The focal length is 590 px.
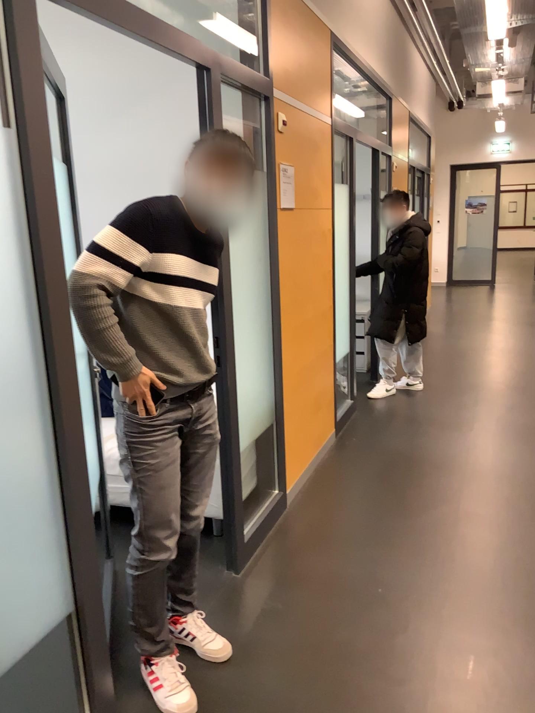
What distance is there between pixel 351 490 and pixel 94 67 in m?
2.91

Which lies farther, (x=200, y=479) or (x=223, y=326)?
(x=223, y=326)

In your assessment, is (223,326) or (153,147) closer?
(223,326)

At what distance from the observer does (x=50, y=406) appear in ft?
4.86

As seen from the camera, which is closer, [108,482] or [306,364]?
[108,482]

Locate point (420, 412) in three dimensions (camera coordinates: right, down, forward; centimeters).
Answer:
(120, 50, 462)

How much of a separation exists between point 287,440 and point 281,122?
1.69 meters

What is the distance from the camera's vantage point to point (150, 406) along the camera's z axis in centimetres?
178

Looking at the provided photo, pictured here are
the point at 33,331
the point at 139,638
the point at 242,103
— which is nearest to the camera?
the point at 33,331

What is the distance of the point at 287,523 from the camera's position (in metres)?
3.04

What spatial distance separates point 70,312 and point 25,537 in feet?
1.90

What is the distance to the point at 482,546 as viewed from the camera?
2.74 metres

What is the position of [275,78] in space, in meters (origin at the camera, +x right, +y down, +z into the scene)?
(0.05, -1.30, 2.84)

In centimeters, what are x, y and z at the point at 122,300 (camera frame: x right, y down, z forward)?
(-42, -14, 175)

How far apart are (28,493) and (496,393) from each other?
431 cm

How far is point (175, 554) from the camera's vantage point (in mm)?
2066

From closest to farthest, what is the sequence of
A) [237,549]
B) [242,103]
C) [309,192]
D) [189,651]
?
[189,651] → [237,549] → [242,103] → [309,192]

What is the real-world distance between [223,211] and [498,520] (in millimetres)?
2111

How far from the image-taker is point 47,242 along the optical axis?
4.69 ft

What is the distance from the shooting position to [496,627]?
220 centimetres

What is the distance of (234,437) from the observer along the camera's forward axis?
250cm

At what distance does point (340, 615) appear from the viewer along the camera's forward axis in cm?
230

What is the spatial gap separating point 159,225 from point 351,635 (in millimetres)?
1620
